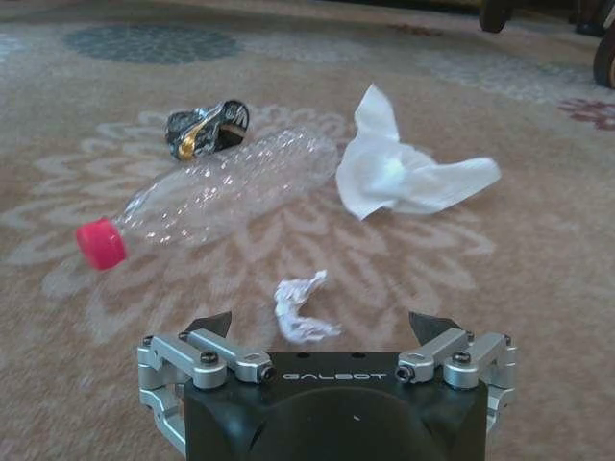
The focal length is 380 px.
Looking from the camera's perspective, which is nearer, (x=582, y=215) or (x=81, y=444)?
(x=81, y=444)

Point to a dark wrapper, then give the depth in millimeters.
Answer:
(207,128), 395 millimeters

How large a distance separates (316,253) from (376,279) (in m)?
0.05

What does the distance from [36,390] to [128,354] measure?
0.04 m

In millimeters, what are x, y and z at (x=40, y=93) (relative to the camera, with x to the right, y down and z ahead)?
(-367, -195, 521)

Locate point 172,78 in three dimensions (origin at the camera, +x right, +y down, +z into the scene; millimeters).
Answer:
(-218, -258, 623)

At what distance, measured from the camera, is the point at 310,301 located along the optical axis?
0.854 feet

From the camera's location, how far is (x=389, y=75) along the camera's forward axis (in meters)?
0.75

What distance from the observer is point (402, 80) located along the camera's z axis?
2.406ft

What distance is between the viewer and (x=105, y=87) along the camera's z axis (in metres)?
0.56

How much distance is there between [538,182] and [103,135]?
0.51 m

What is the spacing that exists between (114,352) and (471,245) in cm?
28.5

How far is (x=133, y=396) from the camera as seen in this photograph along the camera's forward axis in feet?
0.64

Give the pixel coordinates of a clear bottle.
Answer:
[222,187]

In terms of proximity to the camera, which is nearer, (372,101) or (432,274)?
(432,274)

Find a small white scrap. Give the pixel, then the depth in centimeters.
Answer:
(293, 327), 23.5 centimeters

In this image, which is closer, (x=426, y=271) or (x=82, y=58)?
(x=426, y=271)

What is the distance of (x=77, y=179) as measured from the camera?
14.02 inches

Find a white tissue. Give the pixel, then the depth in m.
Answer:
(404, 173), 0.352 m

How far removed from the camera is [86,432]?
180 mm

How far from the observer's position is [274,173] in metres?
0.32
